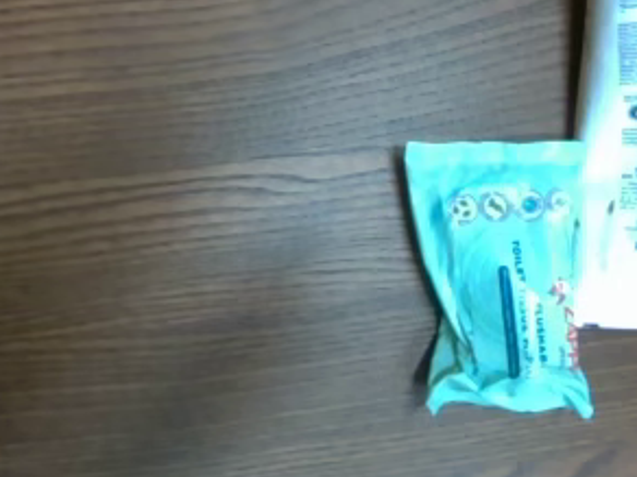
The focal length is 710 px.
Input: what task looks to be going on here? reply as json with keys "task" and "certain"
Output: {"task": "possibly picking up or sorting packaged items", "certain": false}
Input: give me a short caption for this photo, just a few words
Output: two packages on a dark wooden surface
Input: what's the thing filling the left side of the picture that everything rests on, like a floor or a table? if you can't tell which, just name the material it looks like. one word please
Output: wood
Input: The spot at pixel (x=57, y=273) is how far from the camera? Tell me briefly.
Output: From the viewpoint of this photo, the spot at pixel (x=57, y=273) is 323 millimetres away.
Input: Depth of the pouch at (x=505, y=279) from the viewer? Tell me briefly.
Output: The distance from the camera to the pouch at (x=505, y=279) is 322 millimetres.
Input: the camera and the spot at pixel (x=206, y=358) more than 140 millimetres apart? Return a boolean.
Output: true
